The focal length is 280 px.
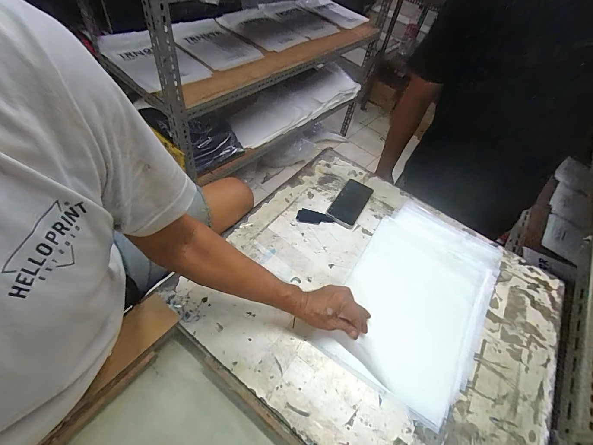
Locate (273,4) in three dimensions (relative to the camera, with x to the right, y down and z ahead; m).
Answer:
(-0.120, -1.116, 1.431)

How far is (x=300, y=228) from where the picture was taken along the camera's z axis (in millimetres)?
680

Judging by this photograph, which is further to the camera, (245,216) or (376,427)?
(245,216)

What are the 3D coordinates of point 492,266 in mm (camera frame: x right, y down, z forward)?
(465, 104, 665)

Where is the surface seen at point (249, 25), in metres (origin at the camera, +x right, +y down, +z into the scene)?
(-0.231, -0.962, 1.369)

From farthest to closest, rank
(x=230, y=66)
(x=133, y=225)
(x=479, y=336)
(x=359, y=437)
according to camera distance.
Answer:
(x=230, y=66)
(x=479, y=336)
(x=359, y=437)
(x=133, y=225)

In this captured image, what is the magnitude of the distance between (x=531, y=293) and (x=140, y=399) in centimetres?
83.9

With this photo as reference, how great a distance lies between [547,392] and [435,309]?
23.1cm

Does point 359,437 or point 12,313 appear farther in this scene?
point 359,437

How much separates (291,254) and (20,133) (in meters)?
0.507

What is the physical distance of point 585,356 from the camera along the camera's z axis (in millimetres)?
549

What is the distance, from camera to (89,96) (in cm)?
20.1

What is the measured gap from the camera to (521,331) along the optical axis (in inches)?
23.25

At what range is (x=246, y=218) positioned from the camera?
0.677 metres

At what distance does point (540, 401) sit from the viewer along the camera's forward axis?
51.3 centimetres

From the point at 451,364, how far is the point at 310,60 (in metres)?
1.266

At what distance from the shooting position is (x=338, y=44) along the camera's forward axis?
1.422m

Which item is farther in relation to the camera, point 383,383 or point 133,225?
point 383,383

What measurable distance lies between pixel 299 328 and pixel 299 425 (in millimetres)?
149

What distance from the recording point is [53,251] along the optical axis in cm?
21.0

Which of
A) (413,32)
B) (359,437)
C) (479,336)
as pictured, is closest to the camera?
(359,437)

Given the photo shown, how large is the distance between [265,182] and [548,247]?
4.825 ft

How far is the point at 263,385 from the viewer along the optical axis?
1.552 ft
